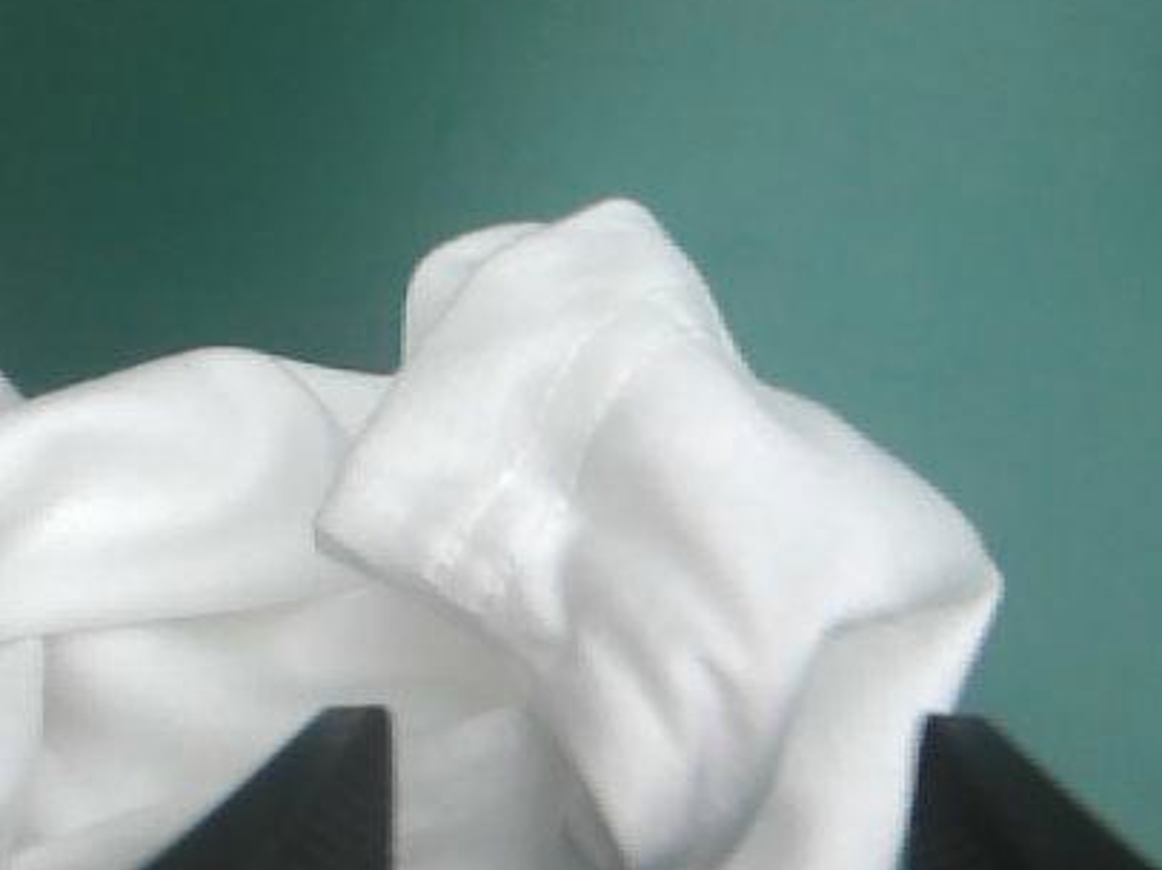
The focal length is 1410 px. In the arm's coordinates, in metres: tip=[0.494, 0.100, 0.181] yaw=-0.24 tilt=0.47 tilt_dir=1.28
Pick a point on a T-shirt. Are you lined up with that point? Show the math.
T-shirt: at (585, 562)
Spot straight below the gripper: (649, 797)
Offset right in the image ≈ -0.007 m
Offset up in the image ≈ 0.022 m
Image right, in the arm's axes = (cos(yaw), sin(yaw)) = (cos(-0.24), sin(-0.24)) = (0.971, -0.238)
Image up, in the arm's axes = (-sin(yaw), cos(yaw)) = (0.238, 0.971)
Move = offset right × image right + offset up × image up = -0.007 × (0.971, -0.238) + 0.022 × (0.238, 0.971) = (-0.002, 0.023) m
Target = tip + move = (0.494, 0.100) + (-0.002, 0.023) = (0.492, 0.123) m
Length of the move = √((-0.002)² + 0.023²) = 0.023 m
Lined up (within 0.02 m)? 0.023 ≥ 0.02, so no
